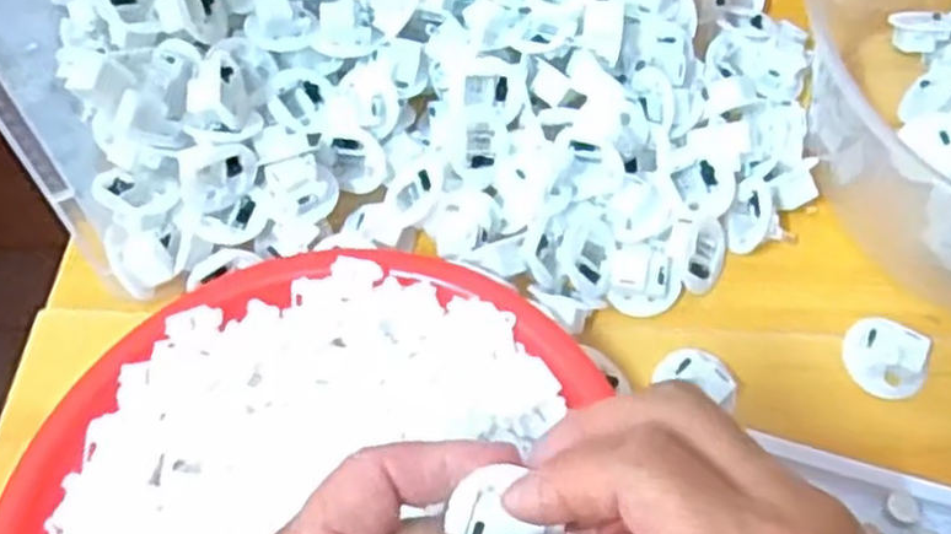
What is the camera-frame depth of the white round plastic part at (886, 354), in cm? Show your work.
Edges: (840, 355), (930, 355)
True size across the line of sight: about 3.6 cm
Apparent size = 930 - 840 = 90 px
Focal length: about 920 px
Distance = focal length * true size / apparent size = 920 * 3.6 / 90 = 36.8 cm
